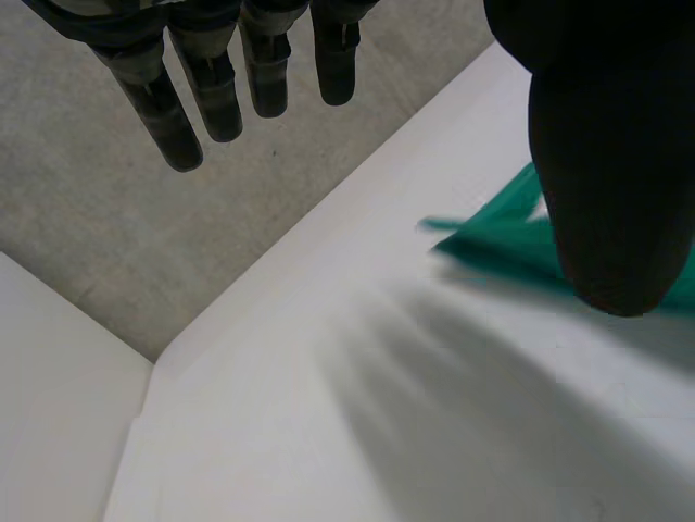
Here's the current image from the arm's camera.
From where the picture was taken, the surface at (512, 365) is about 8.1 in away.
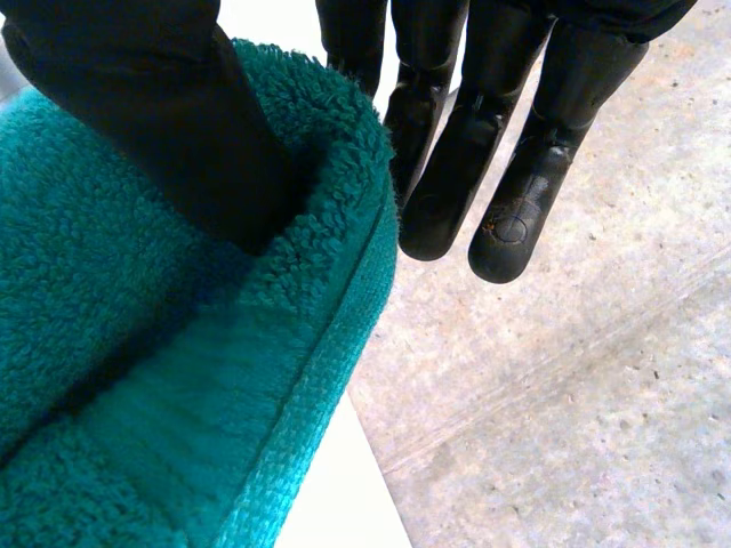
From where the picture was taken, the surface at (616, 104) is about 29.6 in away.
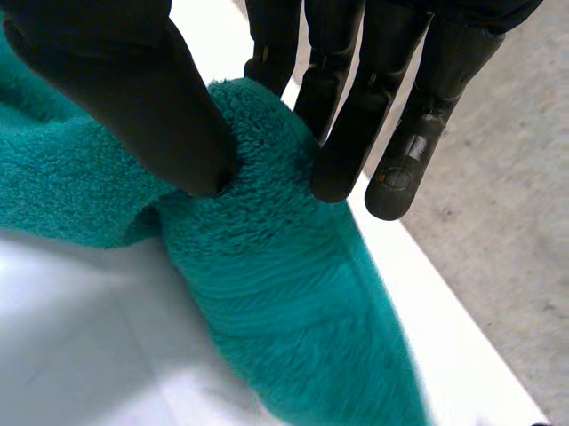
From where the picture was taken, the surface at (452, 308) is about 21.8 in away.
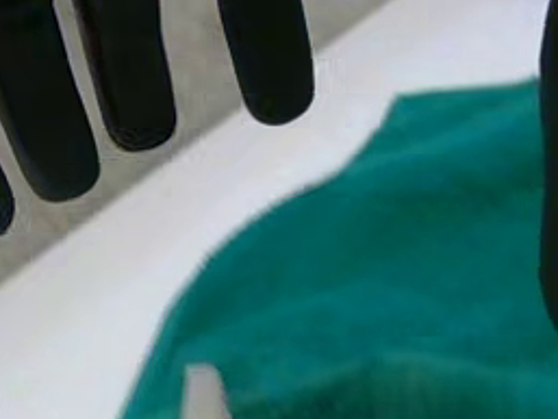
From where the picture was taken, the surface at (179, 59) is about 29.5 in away.
